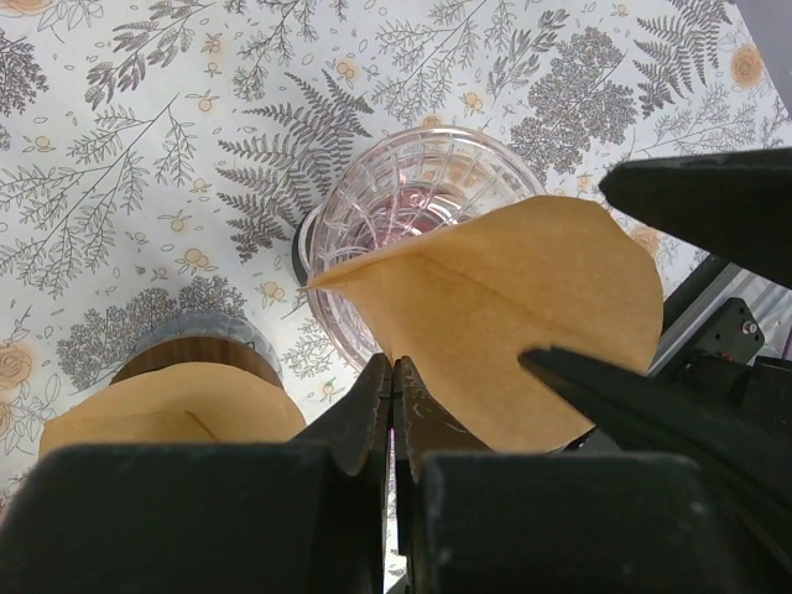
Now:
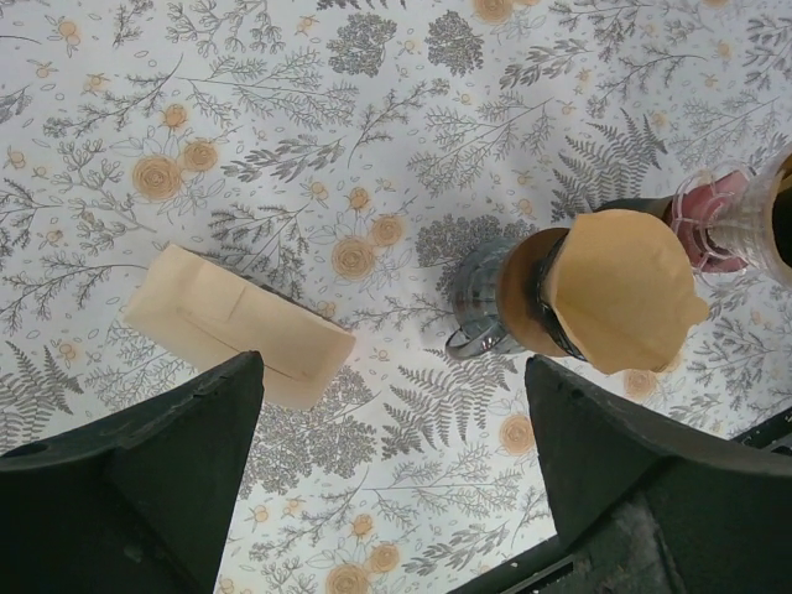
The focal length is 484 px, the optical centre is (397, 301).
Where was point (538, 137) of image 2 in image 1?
[179, 158]
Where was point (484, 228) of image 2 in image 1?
[149, 307]
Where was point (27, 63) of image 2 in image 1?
out of view
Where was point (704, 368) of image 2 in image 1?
hidden
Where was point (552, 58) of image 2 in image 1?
[155, 36]
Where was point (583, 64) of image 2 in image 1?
[207, 29]
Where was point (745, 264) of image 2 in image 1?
hidden
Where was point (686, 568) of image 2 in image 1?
on the gripper
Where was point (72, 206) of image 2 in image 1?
out of view
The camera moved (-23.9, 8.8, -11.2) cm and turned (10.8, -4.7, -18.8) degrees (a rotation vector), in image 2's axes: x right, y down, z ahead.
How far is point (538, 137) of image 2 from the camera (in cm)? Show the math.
In image 1: (179, 158)
Lens distortion: small
Without the rotation = (179, 158) rotated by (-10.8, 4.7, 18.8) degrees = (272, 203)
Disparity in x = 272 - 538 = -266 px
Pixels from centre = 272 - 397 = -125 px
Depth = (focal length * move right - pixels from centre * move ahead) / disparity = (484 * (-23.9) - (-125) * (-11.2)) / (-266) = (-11567.6 - 1400) / (-266) = -12967.6 / (-266) = 48.8 cm
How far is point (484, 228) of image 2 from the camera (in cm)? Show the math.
In image 1: (149, 307)
Lens distortion: small
Without the rotation = (149, 307) rotated by (-10.8, 4.7, 18.8) degrees = (192, 324)
Disparity in x = 192 - 484 = -292 px
Pixels from centre = 192 - 397 = -205 px
Depth = (focal length * move right - pixels from centre * move ahead) / disparity = (484 * (-23.9) - (-205) * (-11.2)) / (-292) = (-11567.6 - 2296) / (-292) = -13863.6 / (-292) = 47.5 cm
